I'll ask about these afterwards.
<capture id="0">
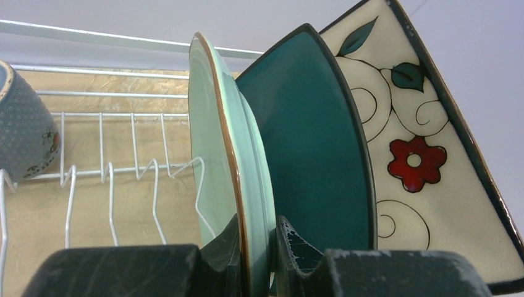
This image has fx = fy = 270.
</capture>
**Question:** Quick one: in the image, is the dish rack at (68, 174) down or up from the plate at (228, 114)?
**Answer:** Down

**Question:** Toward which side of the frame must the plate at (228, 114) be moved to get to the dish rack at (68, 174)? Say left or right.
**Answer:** Left

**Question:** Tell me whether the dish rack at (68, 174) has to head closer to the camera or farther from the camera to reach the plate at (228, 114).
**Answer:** Closer

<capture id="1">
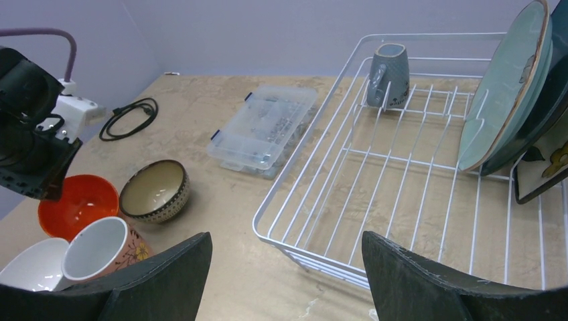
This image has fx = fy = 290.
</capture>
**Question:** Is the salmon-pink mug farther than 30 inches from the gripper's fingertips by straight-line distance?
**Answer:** No

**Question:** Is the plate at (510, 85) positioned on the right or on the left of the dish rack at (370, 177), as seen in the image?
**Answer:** Right

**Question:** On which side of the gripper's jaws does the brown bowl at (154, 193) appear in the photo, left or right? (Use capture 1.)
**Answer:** Left

